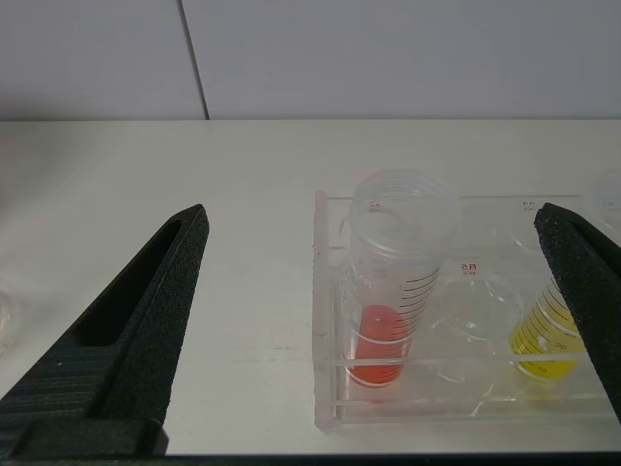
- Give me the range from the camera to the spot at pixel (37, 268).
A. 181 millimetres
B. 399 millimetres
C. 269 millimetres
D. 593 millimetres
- C.
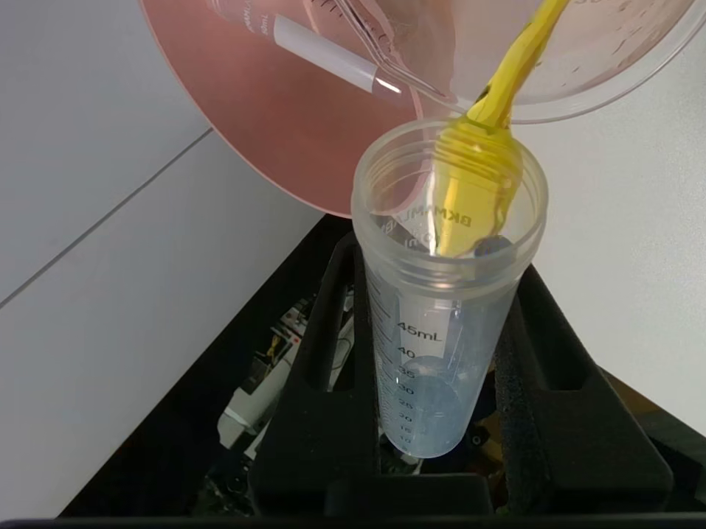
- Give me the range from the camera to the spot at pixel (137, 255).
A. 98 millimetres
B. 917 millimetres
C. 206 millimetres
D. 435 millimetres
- D.
